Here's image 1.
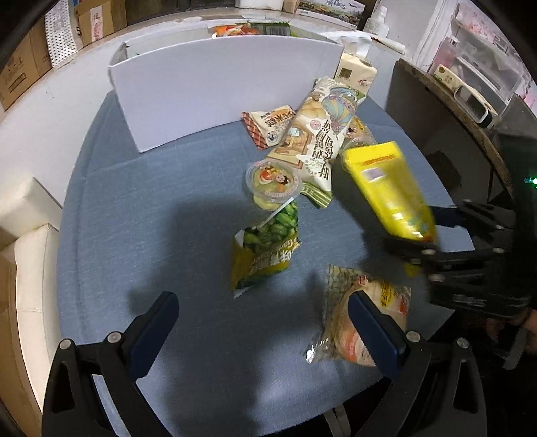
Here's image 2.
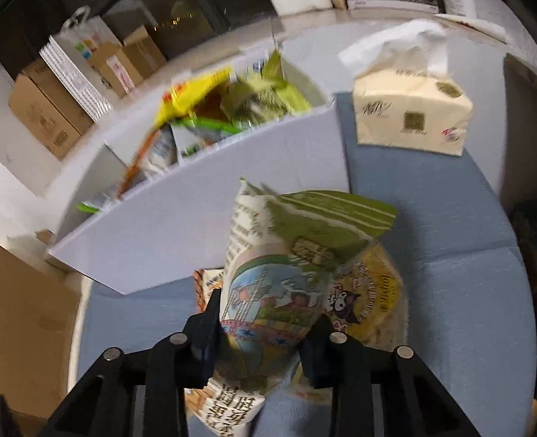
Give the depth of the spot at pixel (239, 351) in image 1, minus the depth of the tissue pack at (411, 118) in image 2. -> -4.5 cm
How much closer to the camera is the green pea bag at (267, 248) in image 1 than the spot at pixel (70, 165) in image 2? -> 28.0 cm
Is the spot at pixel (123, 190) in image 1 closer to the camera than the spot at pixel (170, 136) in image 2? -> no
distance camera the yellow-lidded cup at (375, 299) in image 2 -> approx. 13.4 cm
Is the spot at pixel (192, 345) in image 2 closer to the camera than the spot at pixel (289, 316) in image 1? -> yes
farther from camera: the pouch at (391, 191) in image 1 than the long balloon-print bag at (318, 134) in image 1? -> no
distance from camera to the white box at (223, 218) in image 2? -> approx. 15.5 cm
